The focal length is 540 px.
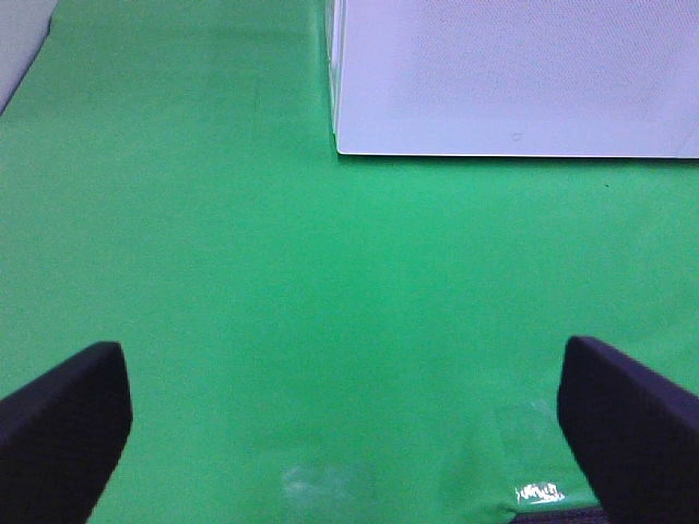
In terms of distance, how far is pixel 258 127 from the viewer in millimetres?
588

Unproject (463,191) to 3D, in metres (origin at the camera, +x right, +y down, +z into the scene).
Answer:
(0.115, -0.046, 0.535)

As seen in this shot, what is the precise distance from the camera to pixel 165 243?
471 millimetres

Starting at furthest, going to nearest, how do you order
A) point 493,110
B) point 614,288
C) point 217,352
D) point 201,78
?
point 201,78
point 493,110
point 614,288
point 217,352

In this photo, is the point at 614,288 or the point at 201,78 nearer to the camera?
the point at 614,288

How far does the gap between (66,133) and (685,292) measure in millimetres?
609

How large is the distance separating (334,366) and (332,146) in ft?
0.845

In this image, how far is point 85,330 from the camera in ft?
1.346

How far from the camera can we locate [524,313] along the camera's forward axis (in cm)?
43.9

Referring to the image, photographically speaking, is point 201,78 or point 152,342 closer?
point 152,342

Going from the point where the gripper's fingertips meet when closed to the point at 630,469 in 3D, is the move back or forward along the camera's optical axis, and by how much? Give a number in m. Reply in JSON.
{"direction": "back", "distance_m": 0.024}

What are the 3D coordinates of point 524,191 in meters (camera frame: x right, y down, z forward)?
(0.177, -0.047, 0.539)

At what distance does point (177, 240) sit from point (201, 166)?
0.100 meters

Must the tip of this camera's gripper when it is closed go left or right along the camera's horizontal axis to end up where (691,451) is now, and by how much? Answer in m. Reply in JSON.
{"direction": "right", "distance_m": 0.052}

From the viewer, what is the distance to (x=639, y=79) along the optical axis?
0.512 metres

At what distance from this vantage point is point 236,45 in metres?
0.701

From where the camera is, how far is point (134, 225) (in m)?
0.484

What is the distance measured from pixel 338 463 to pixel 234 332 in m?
0.126

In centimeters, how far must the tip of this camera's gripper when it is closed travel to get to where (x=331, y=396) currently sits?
27.5

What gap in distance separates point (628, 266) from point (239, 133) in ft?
1.316

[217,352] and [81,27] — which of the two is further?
[81,27]

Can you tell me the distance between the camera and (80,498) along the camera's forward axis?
0.328 ft

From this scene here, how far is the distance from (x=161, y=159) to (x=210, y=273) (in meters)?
0.160

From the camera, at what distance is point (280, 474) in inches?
13.64

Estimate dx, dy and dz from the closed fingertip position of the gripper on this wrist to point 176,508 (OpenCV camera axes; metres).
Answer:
(-0.104, 0.133, 0.211)

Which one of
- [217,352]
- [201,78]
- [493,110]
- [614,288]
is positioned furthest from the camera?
[201,78]

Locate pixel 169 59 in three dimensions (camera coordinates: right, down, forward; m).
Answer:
(-0.220, -0.221, 0.672)
